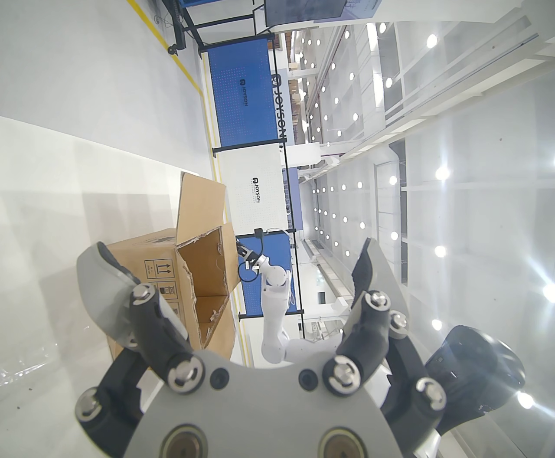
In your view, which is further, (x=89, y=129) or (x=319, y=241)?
(x=319, y=241)

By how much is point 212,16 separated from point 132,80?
175.3 cm

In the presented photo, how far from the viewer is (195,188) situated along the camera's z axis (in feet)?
1.187

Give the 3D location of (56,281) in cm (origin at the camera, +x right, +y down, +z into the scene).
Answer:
(-31.0, 7.2, 28.9)

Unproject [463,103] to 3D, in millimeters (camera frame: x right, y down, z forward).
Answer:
(3045, -1990, 2914)

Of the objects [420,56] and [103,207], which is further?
[420,56]

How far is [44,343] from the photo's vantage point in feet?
0.849

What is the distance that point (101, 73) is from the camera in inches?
44.69

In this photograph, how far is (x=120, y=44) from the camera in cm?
130.0

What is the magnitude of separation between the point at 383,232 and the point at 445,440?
4106 mm

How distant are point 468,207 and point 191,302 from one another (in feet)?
14.610

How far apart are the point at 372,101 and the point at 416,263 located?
143.57 inches

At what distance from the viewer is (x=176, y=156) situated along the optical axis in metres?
2.022

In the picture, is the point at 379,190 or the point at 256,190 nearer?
the point at 256,190

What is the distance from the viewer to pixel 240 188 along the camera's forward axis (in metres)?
3.267

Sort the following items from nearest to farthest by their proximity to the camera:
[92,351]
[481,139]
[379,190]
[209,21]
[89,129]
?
1. [92,351]
2. [89,129]
3. [209,21]
4. [481,139]
5. [379,190]

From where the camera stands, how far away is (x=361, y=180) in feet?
18.906

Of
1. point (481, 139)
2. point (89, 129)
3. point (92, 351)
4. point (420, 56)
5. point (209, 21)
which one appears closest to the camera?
point (92, 351)

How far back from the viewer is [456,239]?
3.438 meters

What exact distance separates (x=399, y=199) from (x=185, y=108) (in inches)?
182.11

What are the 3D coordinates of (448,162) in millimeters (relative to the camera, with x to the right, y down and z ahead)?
(3118, -1190, 3360)

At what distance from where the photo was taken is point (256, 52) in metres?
2.905

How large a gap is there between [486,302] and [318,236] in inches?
186.25
